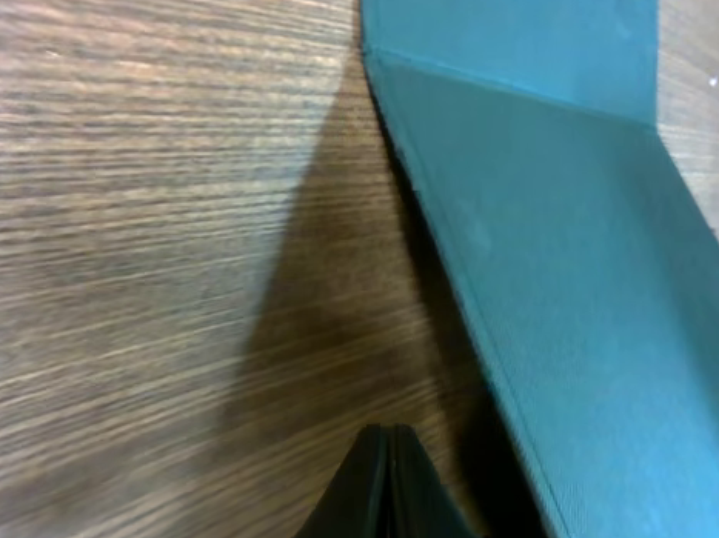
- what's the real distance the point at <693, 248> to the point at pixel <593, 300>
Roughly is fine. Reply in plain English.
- Measured in 3D, the distance from the point at <693, 248> to the point at pixel <593, 300> is 4 in.
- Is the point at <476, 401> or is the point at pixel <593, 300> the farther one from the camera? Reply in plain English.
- Depth comparison of the point at <476, 401> and the point at pixel <593, 300>: the farther is the point at <476, 401>.
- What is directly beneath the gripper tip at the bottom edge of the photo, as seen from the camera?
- A wood-grained surface lies beneath the gripper tip.
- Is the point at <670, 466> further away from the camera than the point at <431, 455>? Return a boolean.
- False
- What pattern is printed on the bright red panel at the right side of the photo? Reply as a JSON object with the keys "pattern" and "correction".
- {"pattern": null, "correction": "The panel is blue-teal, not red, and it looks plain."}
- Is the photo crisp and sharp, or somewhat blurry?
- Somewhat blurry
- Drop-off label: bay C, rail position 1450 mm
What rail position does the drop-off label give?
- 1450 mm
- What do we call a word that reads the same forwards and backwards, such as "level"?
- A word that reads the same in both directions is called a palindrome.
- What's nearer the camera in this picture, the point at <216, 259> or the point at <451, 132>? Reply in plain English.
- Comparing the point at <216, 259> and the point at <451, 132>, the smaller distance from the camera belongs to the point at <216, 259>.
